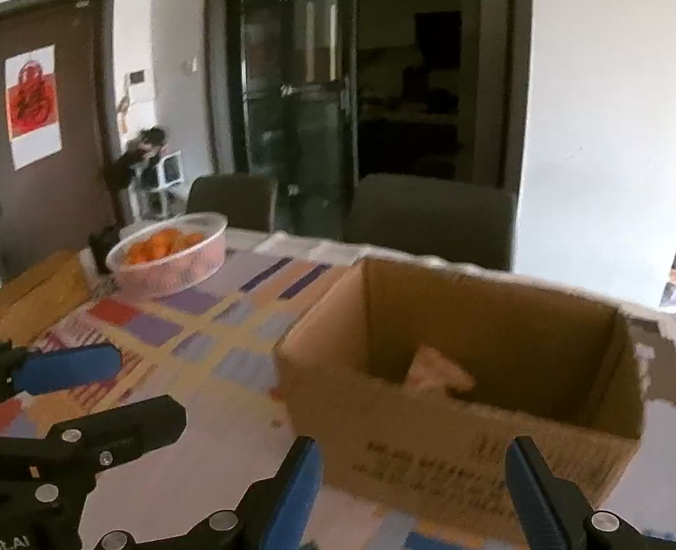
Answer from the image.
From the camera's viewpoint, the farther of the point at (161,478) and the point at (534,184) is the point at (534,184).
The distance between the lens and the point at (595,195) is 109.4 cm.
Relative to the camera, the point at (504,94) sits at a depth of 122.7 cm.
